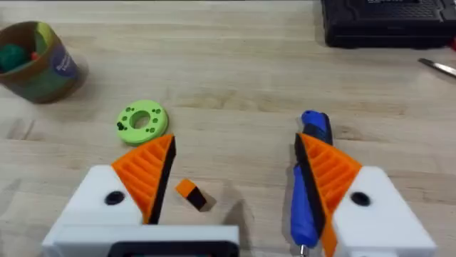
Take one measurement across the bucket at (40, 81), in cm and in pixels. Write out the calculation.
True size ≈ 14.8 cm
Edges: (39, 22), (39, 102)
Apparent size = 102 − 22 = 80 px
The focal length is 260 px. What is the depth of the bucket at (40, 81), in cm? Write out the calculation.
Depth = focal length × true size ÷ apparent size = 260 × 14.8 ÷ 80 = 48.1 cm
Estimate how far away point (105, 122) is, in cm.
48.8
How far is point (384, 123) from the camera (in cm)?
43.7
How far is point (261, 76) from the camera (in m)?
0.509
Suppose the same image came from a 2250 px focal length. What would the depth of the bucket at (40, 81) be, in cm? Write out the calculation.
Depth = focal length × true size ÷ apparent size = 2250 × 14.8 ÷ 80 = 416.2 cm
